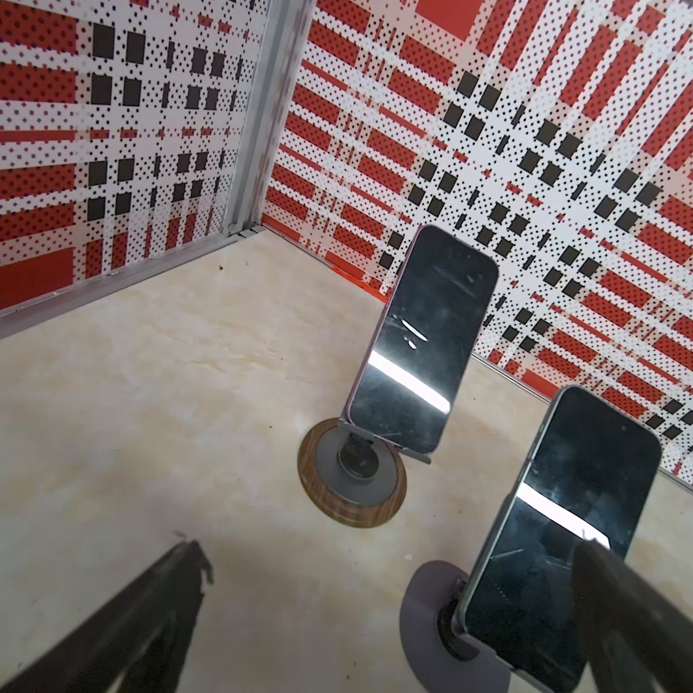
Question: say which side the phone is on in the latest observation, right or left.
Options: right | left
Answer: right

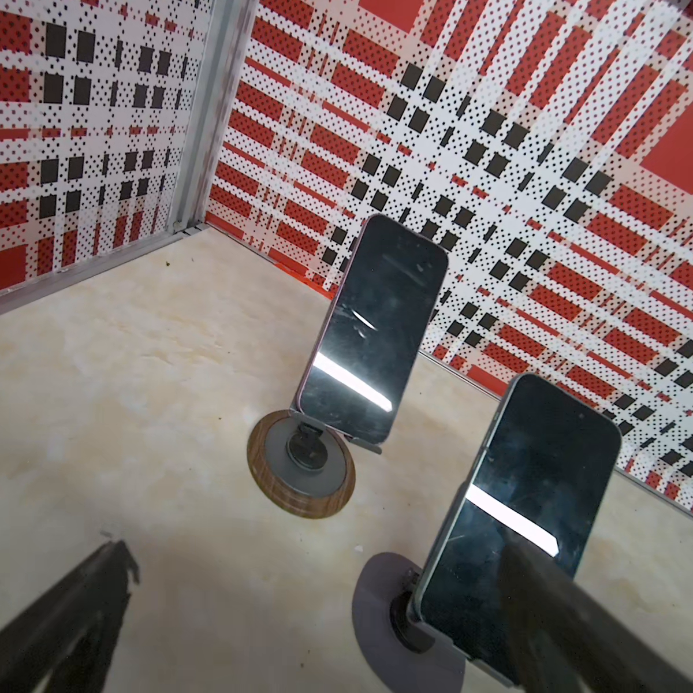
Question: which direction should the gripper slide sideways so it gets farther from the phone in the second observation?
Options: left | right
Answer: left

